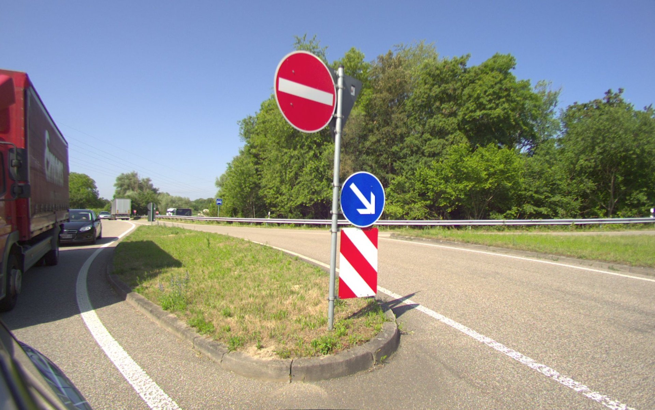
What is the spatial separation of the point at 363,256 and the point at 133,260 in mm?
6188

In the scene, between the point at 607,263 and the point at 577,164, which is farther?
the point at 577,164

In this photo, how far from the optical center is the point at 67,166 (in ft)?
36.1

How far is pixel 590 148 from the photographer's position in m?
27.6

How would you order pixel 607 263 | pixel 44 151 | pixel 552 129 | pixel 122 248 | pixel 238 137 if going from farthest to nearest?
pixel 238 137 → pixel 552 129 → pixel 122 248 → pixel 607 263 → pixel 44 151

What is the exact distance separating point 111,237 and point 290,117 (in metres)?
19.1

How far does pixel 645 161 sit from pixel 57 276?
3432 centimetres

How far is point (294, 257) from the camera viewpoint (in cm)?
878

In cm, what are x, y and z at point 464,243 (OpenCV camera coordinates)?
(512, 138, 1224)

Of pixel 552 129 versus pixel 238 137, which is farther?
pixel 238 137

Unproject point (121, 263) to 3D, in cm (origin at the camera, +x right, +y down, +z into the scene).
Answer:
(-467, 134, 792)

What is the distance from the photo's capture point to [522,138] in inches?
1670

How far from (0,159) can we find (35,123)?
0.99 meters

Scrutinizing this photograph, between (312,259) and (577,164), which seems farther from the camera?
(577,164)

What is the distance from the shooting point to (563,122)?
36.9m

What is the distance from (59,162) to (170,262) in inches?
170

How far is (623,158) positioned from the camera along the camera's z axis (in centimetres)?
2701

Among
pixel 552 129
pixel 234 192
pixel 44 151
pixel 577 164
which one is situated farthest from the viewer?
pixel 552 129

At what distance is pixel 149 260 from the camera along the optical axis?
898 centimetres

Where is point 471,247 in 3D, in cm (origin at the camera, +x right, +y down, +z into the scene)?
(519, 145, 1180)

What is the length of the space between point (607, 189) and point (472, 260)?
103 feet

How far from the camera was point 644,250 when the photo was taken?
8.83 m

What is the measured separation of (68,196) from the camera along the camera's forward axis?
11.1m
